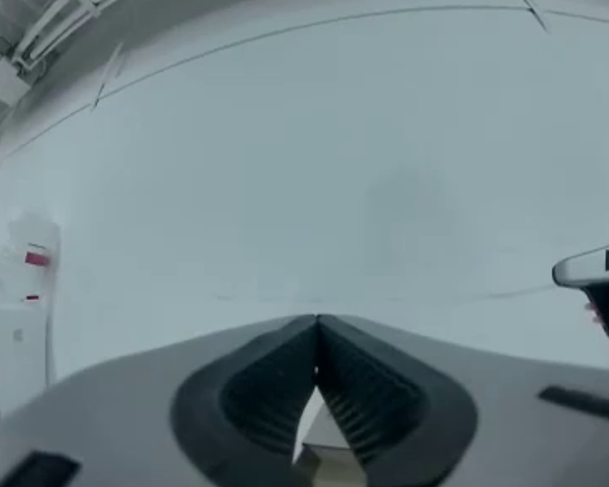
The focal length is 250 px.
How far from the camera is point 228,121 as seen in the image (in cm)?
80.8

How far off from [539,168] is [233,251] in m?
0.899

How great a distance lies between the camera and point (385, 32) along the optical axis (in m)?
0.691

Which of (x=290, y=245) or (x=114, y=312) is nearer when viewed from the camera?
(x=290, y=245)

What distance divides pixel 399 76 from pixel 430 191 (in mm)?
404

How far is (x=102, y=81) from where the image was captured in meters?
1.155

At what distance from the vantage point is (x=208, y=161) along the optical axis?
2.627ft

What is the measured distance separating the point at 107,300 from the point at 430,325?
3.485ft

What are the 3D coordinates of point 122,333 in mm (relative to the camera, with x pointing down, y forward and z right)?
(341, 789, -633)

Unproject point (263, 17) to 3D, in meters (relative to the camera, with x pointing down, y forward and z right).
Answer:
(-1.058, 0.896, -0.209)

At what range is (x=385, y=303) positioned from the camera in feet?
1.940

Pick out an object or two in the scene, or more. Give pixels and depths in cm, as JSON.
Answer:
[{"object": "plain white wall", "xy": [362, 169], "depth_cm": 65.3}]

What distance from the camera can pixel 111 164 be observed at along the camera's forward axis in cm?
96.3

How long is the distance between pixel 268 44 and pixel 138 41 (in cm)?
115.3

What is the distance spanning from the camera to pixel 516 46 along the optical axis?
1.804 ft

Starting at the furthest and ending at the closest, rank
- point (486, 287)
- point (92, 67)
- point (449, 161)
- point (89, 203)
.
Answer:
point (92, 67)
point (89, 203)
point (449, 161)
point (486, 287)

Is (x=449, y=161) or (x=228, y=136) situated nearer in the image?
(x=449, y=161)

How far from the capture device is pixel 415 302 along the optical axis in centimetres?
57.3
